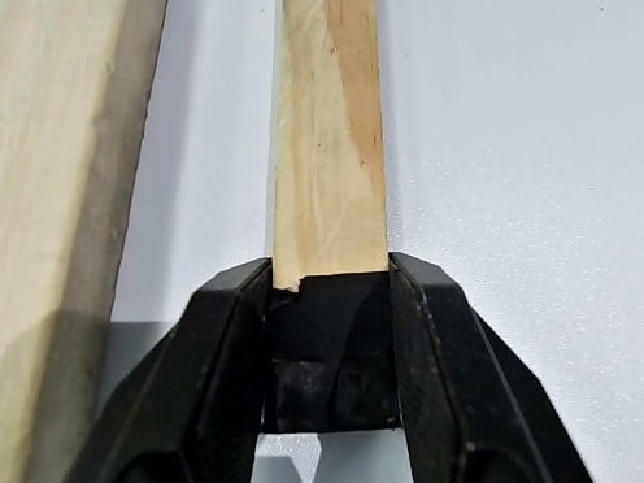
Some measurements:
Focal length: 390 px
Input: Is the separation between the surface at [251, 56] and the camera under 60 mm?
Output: no
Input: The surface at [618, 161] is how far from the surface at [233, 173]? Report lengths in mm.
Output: Just about 115 mm.
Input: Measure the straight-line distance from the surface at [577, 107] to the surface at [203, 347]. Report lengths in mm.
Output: Roughly 129 mm in a straight line.
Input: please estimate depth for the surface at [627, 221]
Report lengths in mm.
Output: Somewhere near 111 mm.
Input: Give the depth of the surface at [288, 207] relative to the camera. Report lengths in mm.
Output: It's about 96 mm away.
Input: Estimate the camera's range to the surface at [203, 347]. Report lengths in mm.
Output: I'd estimate 63 mm.
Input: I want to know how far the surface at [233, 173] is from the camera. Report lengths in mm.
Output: Somewhere near 119 mm.
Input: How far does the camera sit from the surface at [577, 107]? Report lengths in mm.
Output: Roughly 123 mm from the viewpoint.
